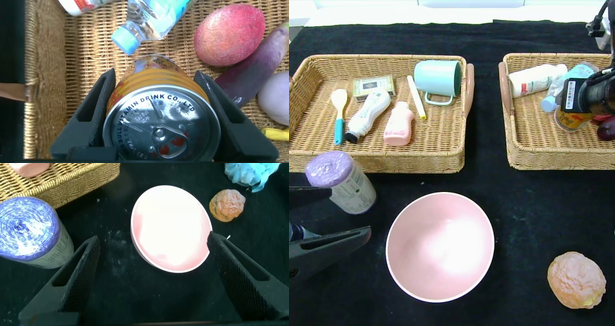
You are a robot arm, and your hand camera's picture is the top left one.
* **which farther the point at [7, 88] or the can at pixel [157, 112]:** the point at [7, 88]
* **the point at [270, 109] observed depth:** 0.183 m
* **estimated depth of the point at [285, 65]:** 0.214 m
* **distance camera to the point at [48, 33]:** 0.171 m
